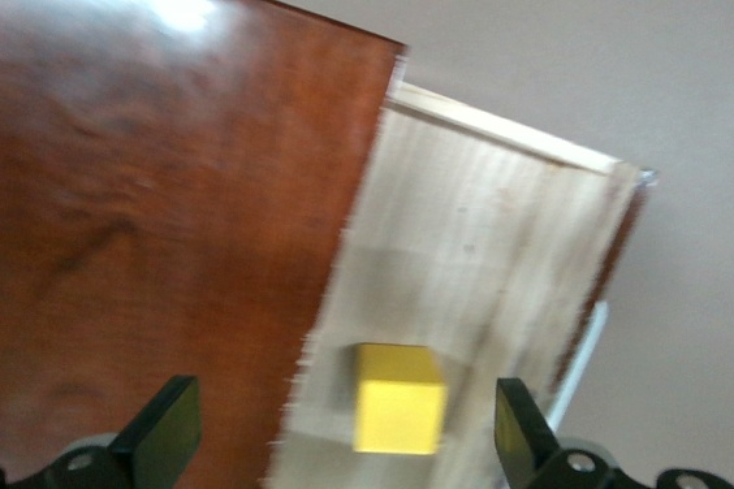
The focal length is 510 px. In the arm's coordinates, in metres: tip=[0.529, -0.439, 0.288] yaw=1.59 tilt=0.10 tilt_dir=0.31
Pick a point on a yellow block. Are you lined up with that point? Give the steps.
Yellow block: at (402, 390)
Going straight down, the gripper lands at: (355, 260)
Offset right in the picture ≈ 0.027 m
Offset up in the picture ≈ -0.067 m
Picture right, in the arm's axes = (cos(yaw), sin(yaw)) = (cos(1.59), sin(1.59)) = (-0.019, 1.000)
Picture up, in the arm's axes = (-sin(yaw), cos(yaw)) = (-1.000, -0.019)
Move = offset right * picture right + offset up * picture up = 0.027 * (-0.019, 1.000) + (-0.067) * (-1.000, -0.019) = (0.066, 0.028) m
New position = tip + move = (0.529, -0.439) + (0.066, 0.028) = (0.595, -0.411) m
Distance to move = sqrt(0.066^2 + 0.028^2) = 0.072 m
Lined up (within 0.02 m)? 0.072 >= 0.02, so no
